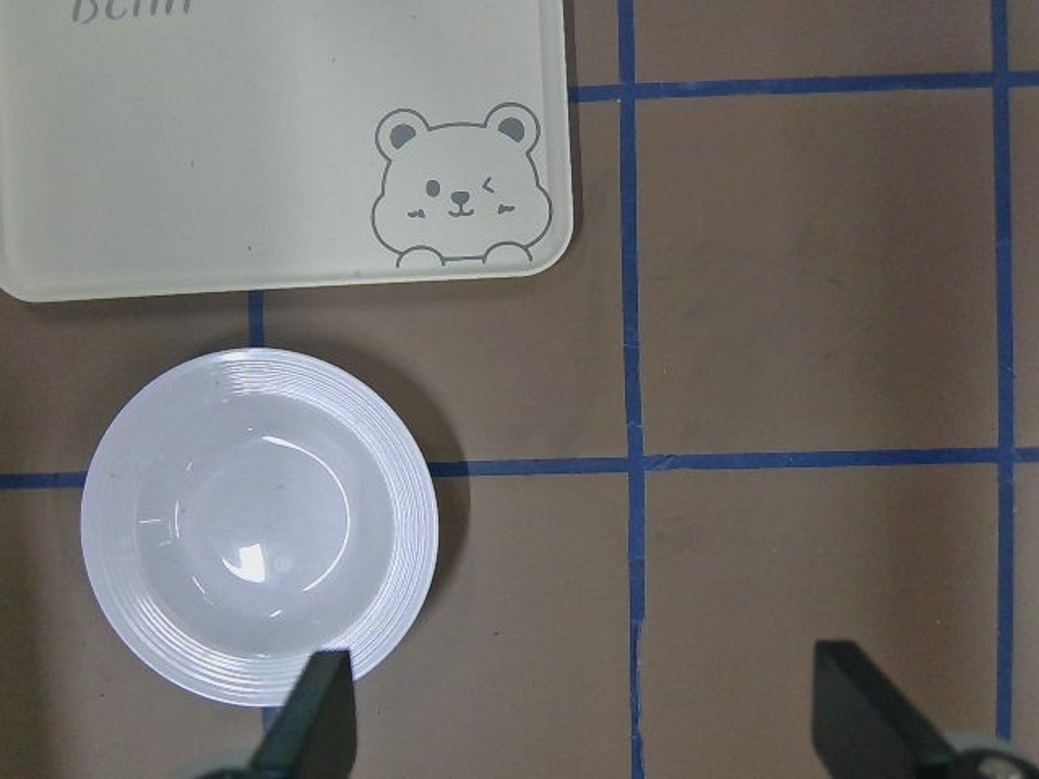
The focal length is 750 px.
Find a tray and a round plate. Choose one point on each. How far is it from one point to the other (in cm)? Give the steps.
Tray: at (197, 145), depth ≈ 48.0 cm
Round plate: at (257, 528), depth ≈ 48.5 cm
Gap in the image plane ≈ 24.9 cm
Depth gap = 48.5 - 48.0 = 0.5 cm
Distance = sqrt(gap in the image plane^2 + depth gap^2) = sqrt(24.9^2 + 0.5^2) = 24.9 cm
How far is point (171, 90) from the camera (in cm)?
47.9
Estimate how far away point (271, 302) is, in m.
0.48
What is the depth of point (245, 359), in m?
0.46
